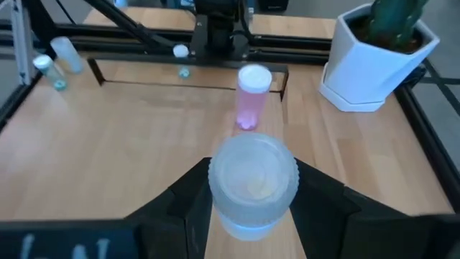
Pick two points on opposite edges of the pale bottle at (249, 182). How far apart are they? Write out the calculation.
Physical size: about 3.2 cm
Edges: (216, 153), (284, 213)
Size in the image = sqrt((284 - 216)^2 + (213 - 153)^2) = 91 px
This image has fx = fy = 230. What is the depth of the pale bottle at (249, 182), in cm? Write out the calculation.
Distance from the camera = focal length * physical size / size in the image = 230 * 3.2 / 91 = 8.1 cm
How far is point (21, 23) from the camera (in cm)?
43.1
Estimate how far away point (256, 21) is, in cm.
60.5
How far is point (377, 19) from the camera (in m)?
0.34
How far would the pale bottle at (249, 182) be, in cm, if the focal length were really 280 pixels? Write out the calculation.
Distance from the camera = focal length * physical size / size in the image = 280 * 3.2 / 91 = 9.8 cm
